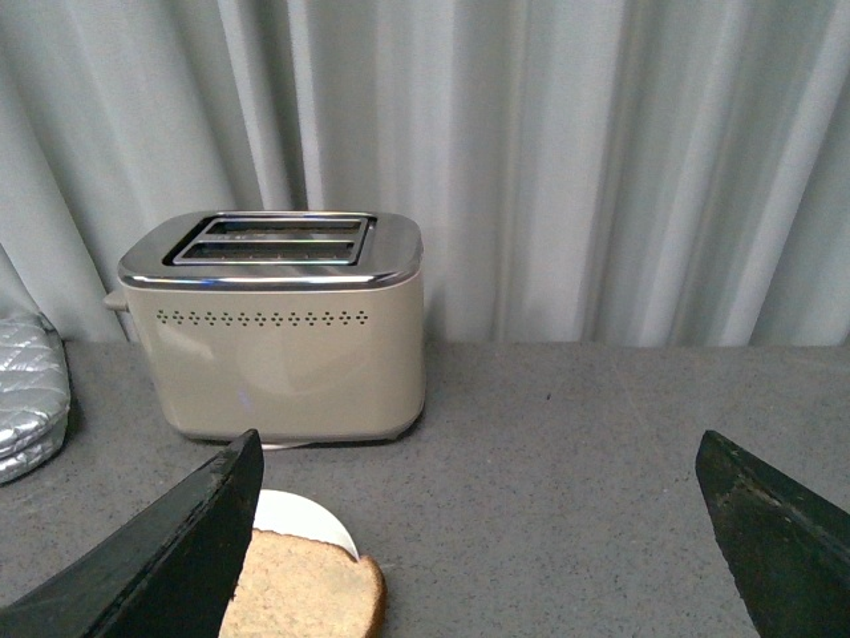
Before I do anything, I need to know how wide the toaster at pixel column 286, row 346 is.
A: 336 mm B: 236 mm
B: 236 mm
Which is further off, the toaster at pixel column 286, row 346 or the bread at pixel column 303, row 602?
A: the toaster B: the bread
A: the toaster
